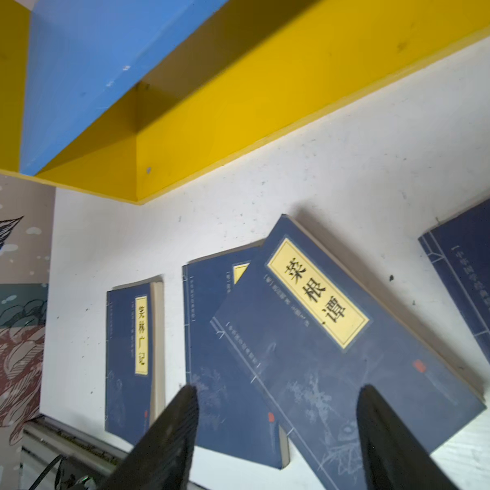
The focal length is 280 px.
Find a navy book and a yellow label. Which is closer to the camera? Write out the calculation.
Navy book: pixel (239, 429), depth ≈ 26.5 cm
Yellow label: pixel (337, 315), depth ≈ 21.6 cm
Depths: 21.6 < 26.5
Answer: yellow label
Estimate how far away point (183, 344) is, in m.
0.33
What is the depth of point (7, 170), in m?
0.29
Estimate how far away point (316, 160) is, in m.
0.26
